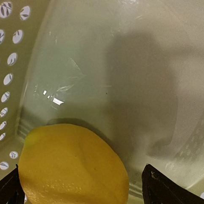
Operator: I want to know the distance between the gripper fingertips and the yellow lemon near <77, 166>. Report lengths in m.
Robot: The yellow lemon near <77, 166> is 0.026 metres away.
